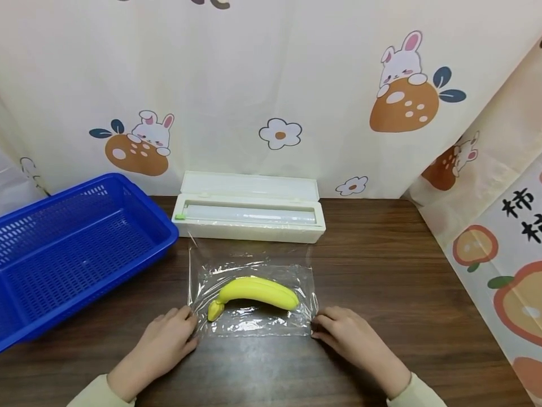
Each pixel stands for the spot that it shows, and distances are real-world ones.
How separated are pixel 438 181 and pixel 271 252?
1.621ft

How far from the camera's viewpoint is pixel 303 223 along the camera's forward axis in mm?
603

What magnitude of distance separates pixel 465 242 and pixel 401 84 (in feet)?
1.356

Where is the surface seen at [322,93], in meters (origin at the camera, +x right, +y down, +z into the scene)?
(0.091, -0.215, 0.472)

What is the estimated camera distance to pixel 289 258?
1.993ft

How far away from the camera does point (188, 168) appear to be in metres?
0.636

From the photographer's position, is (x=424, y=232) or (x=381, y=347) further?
(x=424, y=232)

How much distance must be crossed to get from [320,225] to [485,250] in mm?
337

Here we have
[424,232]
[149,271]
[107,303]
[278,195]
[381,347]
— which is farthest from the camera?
[424,232]

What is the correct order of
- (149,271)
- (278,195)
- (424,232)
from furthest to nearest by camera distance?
(424,232), (278,195), (149,271)

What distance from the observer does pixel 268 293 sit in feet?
1.503

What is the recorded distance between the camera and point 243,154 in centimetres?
60.1

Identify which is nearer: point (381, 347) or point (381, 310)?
point (381, 347)

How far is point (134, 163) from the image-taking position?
56.6 cm

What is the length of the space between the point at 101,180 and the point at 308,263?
513 mm

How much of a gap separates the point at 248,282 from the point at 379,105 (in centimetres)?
46.3

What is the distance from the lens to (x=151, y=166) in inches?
22.44

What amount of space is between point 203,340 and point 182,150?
0.430 m

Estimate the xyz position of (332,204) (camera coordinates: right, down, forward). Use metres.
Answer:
(0.176, 0.003, 0.775)

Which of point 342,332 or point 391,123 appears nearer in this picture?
point 342,332

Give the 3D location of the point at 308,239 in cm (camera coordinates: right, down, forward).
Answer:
(8.6, 9.2, 61.1)

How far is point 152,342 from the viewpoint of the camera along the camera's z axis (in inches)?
14.93

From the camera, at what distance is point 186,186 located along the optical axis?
2.020ft
